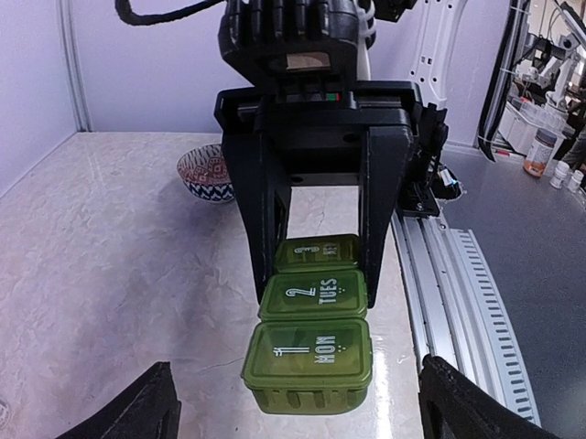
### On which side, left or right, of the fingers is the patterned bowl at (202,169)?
left

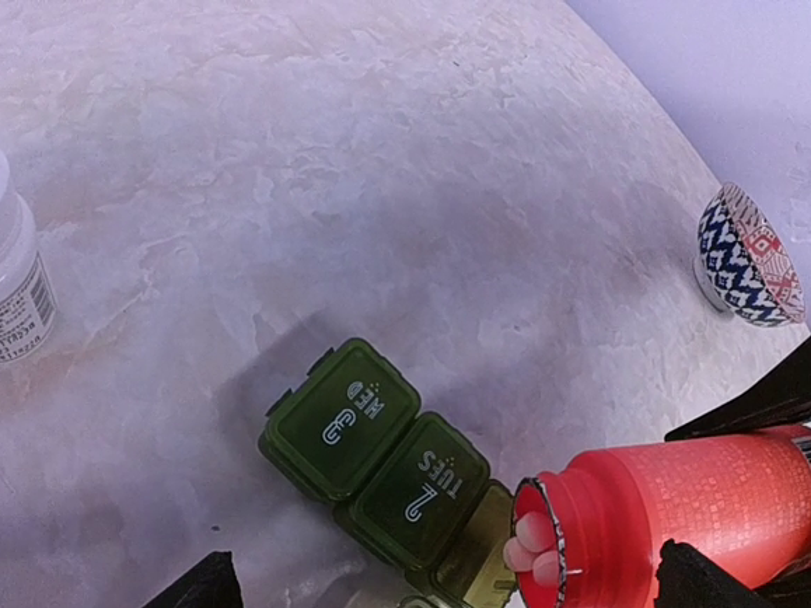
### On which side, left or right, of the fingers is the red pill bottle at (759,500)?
right

